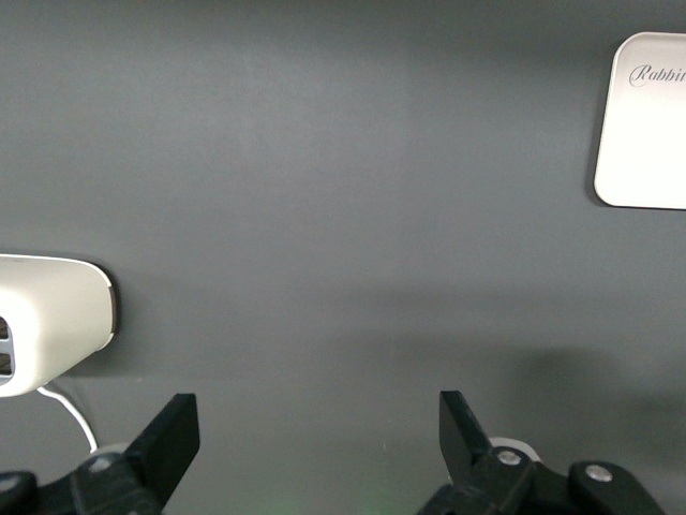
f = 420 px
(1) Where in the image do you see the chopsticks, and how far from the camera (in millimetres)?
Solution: I can't see the chopsticks here.
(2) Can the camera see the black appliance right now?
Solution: No
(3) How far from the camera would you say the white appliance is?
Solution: About 463 mm
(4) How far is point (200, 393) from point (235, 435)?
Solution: About 86 mm
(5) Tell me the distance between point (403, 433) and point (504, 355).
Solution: About 197 mm
